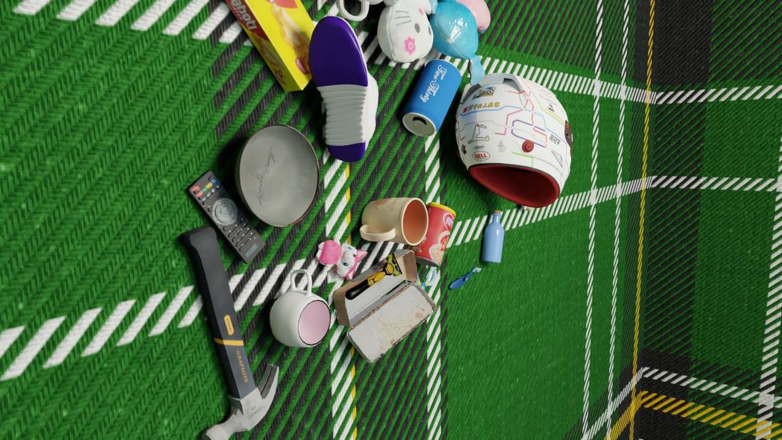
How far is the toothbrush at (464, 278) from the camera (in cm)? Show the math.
Opposite edges: (449, 289), (481, 268)
Physical span parallel to the image plane ≈ 9.1 cm
Span in pixels = sqrt((481 - 449)^2 + (289 - 268)^2) = 38 px
Focal length ≈ 560 px
Distance from the camera = focal length * physical span / span in pixels = 560 * 9.1 / 38 = 134.1 cm
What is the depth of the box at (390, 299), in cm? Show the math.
Opposite edges: (339, 322), (417, 271)
Physical span parallel to the image plane ≈ 17.8 cm
Span in pixels = sqrt((417 - 339)^2 + (322 - 271)^2) = 93 px
Distance from the camera = focal length * physical span / span in pixels = 560 * 17.8 / 93 = 107.2 cm
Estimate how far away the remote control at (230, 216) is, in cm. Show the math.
Opposite edges: (197, 179), (257, 253)
Physical span parallel to the image plane ≈ 13.6 cm
Span in pixels = sqrt((257 - 197)^2 + (253 - 179)^2) = 95 px
Distance from the camera = focal length * physical span / span in pixels = 560 * 13.6 / 95 = 80.2 cm
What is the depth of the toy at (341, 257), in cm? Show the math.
Opposite edges: (318, 245), (359, 261)
Physical span parallel to the image plane ≈ 7.8 cm
Span in pixels = sqrt((359 - 318)^2 + (261 - 245)^2) = 44 px
Distance from the camera = focal length * physical span / span in pixels = 560 * 7.8 / 44 = 99.3 cm
